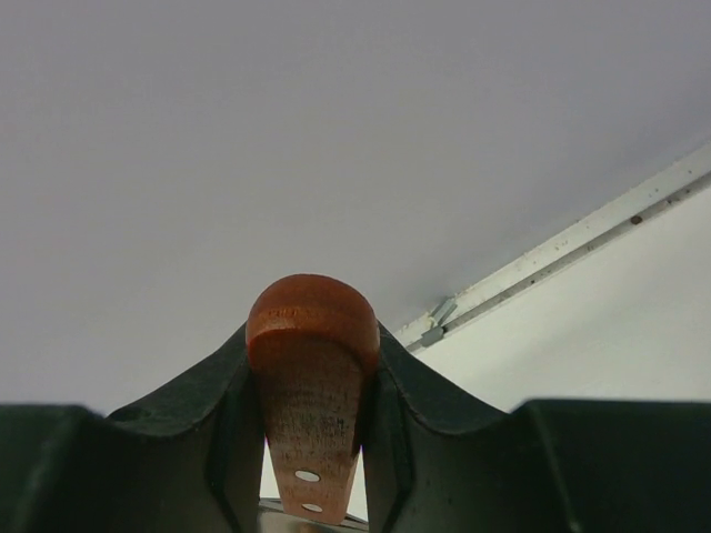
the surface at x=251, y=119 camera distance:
268 millimetres.
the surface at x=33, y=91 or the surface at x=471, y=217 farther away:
The surface at x=471, y=217.
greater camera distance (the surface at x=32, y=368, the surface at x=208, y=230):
The surface at x=32, y=368.
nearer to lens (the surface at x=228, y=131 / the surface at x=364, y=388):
The surface at x=364, y=388.
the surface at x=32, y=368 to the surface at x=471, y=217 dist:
413 millimetres.
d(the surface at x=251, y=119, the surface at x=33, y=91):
113 millimetres.
